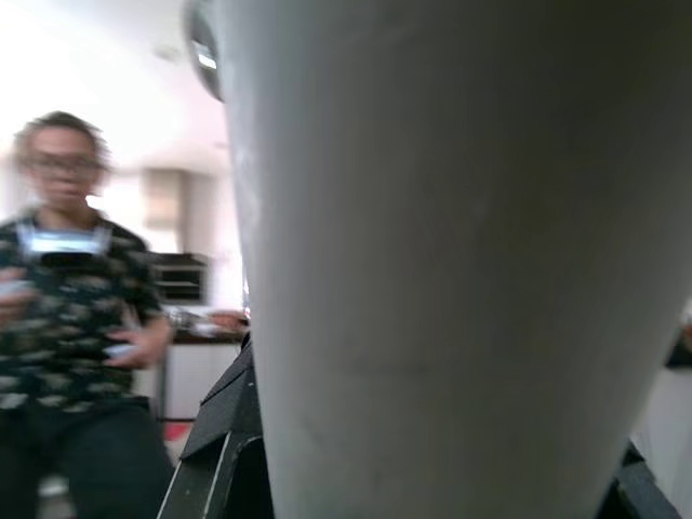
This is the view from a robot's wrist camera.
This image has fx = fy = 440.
1. what's the real distance pixel (613, 78) to pixel (302, 427)
No need to be exact. Say it as you would aloud.
six centimetres
2. Tell me how far it is between pixel (621, 502) and the blurred person seen at (65, 325). No need to be exact. Say it as you would aloud. If something is missing from the image, reply None.
one hundred twenty-nine centimetres
3. Locate a leg with one point. If something is missing from the image, reply None.
(454, 270)
